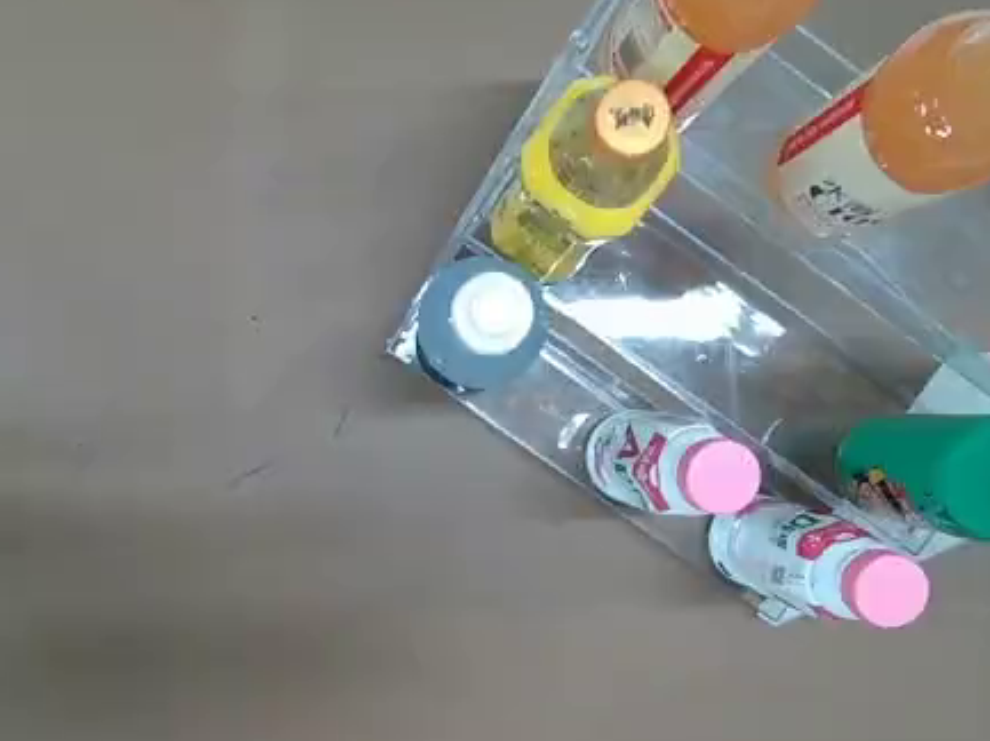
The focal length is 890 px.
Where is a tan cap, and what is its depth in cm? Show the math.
Pixel: (634, 115)
Edges: (595, 118), (671, 118)
Size in pixels = 671 − 595 = 76 px
Actual size ≈ 2.8 cm
Distance = focal length × actual size / size in pixels = 890 × 2.8 / 76 = 32.8 cm
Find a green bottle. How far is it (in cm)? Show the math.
Pixel: (984, 476)
Edges: (978, 538), (985, 417)
Size in pixels = √((985 − 978)² + (538 − 417)²) = 121 px
Actual size ≈ 6.1 cm
Distance = focal length × actual size / size in pixels = 890 × 6.1 / 121 = 44.9 cm
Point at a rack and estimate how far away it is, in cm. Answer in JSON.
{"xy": [737, 321], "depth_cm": 57.7}
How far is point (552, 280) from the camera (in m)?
0.54
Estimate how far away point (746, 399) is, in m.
0.58
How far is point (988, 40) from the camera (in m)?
0.29
